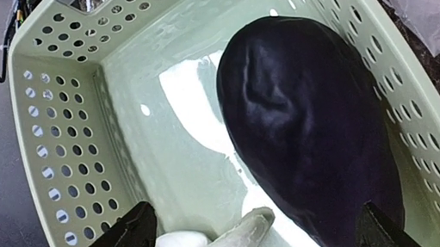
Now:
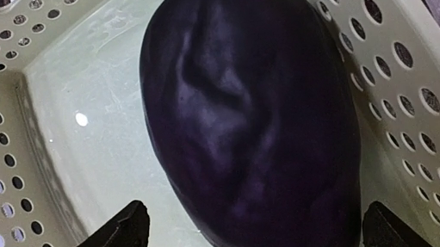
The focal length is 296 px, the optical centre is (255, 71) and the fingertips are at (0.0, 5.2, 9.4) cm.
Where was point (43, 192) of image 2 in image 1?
[113, 158]
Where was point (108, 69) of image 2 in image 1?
[171, 63]
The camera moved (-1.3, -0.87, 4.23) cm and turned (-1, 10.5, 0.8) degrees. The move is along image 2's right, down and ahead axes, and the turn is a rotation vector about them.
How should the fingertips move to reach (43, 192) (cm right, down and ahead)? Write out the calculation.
Match in image 1: (113, 158)
Lens distortion: too large to triangulate
Depth ≈ 14.1 cm
Right of the camera ≈ -13.3 cm
Down from the camera ≈ 7.6 cm
From the fingertips = (right, down, depth) − fingertips = (-13.3, 7.6, 14.1) − (0.0, 5.2, 9.4) = (-13.3, 2.4, 4.7) cm
Between the fingers? no
